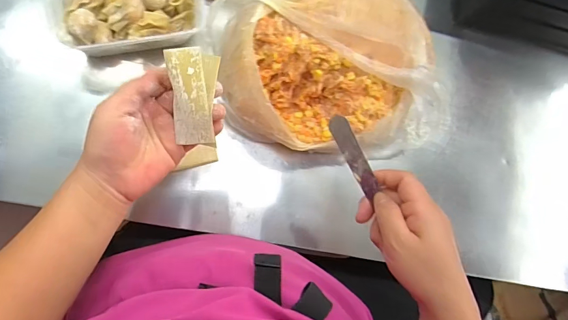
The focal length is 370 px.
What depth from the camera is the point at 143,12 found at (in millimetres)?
389

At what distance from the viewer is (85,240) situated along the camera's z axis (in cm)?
28.1

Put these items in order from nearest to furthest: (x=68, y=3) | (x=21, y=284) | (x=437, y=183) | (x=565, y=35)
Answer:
1. (x=21, y=284)
2. (x=68, y=3)
3. (x=437, y=183)
4. (x=565, y=35)

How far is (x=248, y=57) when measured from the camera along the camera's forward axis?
375 millimetres

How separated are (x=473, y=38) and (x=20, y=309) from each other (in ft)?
1.987

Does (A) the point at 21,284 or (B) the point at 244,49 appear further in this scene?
(B) the point at 244,49

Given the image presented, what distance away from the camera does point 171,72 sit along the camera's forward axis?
11.39 inches

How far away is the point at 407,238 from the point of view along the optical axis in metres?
0.316

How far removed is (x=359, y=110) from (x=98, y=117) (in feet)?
0.887

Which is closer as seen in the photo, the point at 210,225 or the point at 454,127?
the point at 454,127

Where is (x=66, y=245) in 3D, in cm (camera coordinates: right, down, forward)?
(-17.3, 6.8, 27.3)

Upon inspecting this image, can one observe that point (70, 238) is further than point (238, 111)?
No

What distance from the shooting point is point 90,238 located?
0.285 metres

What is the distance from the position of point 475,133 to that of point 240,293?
405 mm

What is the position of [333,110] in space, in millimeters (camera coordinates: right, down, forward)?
(54, -56, 428)

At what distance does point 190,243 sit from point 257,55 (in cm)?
21.4

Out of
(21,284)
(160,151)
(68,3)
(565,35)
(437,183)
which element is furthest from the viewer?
(565,35)

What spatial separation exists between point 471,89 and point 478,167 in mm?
105

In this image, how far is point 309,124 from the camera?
0.434 meters

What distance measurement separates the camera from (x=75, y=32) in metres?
0.368

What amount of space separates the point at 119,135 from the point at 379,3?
30.7 centimetres

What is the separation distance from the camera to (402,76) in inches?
15.72

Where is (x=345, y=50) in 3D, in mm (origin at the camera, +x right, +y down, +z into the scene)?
(64, -117, 407)
